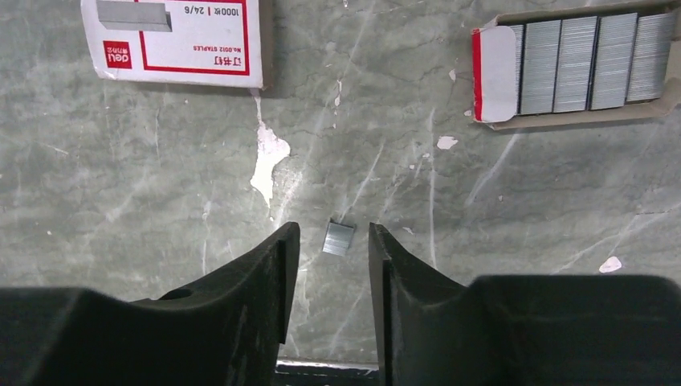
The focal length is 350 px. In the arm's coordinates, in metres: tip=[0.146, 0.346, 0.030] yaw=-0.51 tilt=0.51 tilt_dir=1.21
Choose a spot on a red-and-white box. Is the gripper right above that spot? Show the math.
Red-and-white box: pixel (211, 50)
Where the gripper would land: (339, 211)
Gap right in the picture ≈ -0.047 m
Gap up in the picture ≈ 0.073 m
Picture right, in the arm's axes = (cos(yaw), sin(yaw)) = (cos(-0.51), sin(-0.51)) = (0.873, -0.488)
Picture up, in the arm's axes = (-sin(yaw), cos(yaw)) = (0.488, 0.873)
Move = gap right × picture right + gap up × picture up = -0.047 × (0.873, -0.488) + 0.073 × (0.488, 0.873) = (-0.005, 0.087) m
Target = tip + move = (0.146, 0.346) + (-0.005, 0.087) = (0.141, 0.433) m
Length of the move = √((-0.005)² + 0.087²) = 0.087 m
Lined up (within 0.02 m)? 0.087 ≥ 0.02, so no
